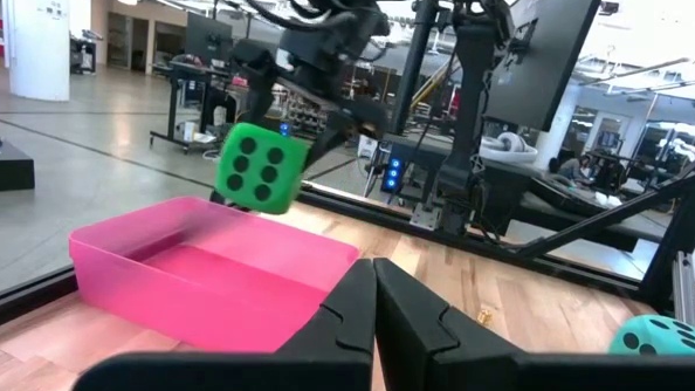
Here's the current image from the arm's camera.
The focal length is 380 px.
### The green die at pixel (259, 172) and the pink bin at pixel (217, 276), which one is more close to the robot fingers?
The green die.

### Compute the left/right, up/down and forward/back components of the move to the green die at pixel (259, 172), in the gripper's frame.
Left by 91 mm; down by 42 mm; forward by 270 mm.

